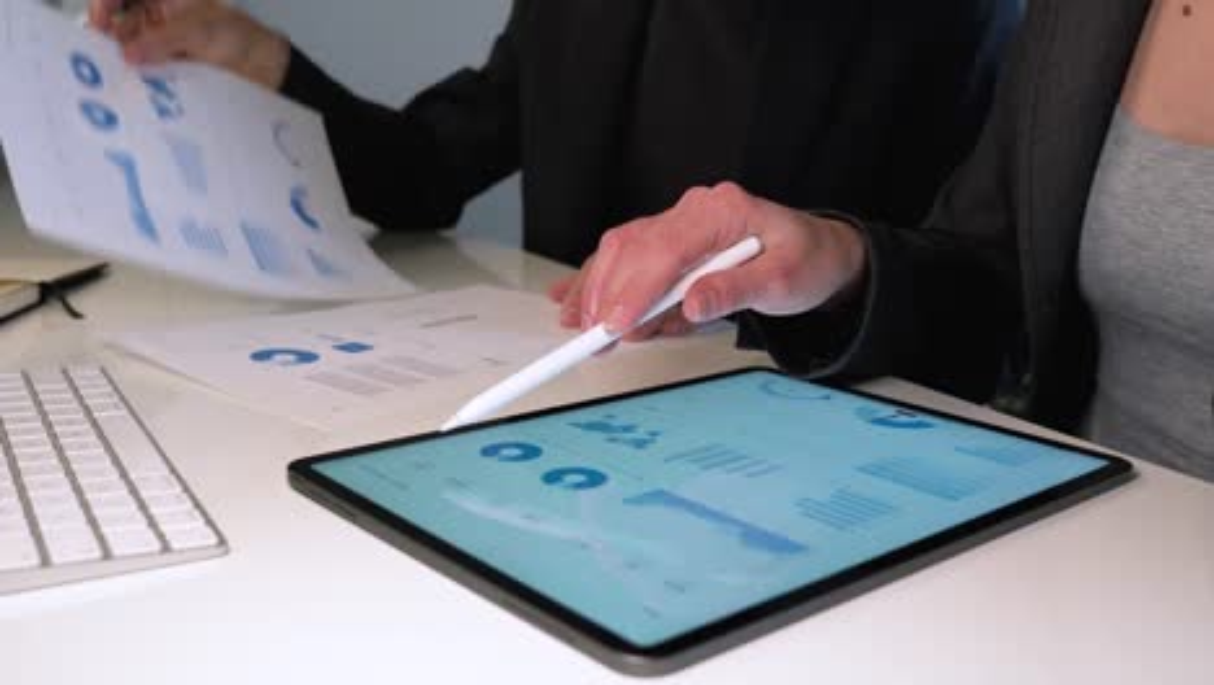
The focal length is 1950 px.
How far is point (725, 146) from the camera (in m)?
1.34
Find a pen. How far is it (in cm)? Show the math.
Location: (590, 343)
Endpoints: (439, 429), (758, 242)
Apparent span = √((758 - 439)² + (429 - 242)²) = 370 px
Real span ≈ 15.8 cm
Depth = focal length × real span / apparent span = 1950 × 15.8 / 370 = 83.3 cm
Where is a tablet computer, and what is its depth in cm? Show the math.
Location: (696, 509)
Endpoints: (307, 494), (1124, 478)
Apparent span = √((1124 - 307)² + (494 - 478)²) = 817 px
Real span ≈ 32.2 cm
Depth = focal length × real span / apparent span = 1950 × 32.2 / 817 = 76.9 cm
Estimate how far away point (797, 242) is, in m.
0.93
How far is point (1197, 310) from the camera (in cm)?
97.8
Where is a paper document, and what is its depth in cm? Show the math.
Location: (356, 354)
Endpoints: (118, 343), (564, 333)
Apparent span = √((564 - 118)² + (343 - 333)²) = 446 px
Real span ≈ 22.5 cm
Depth = focal length × real span / apparent span = 1950 × 22.5 / 446 = 98.4 cm
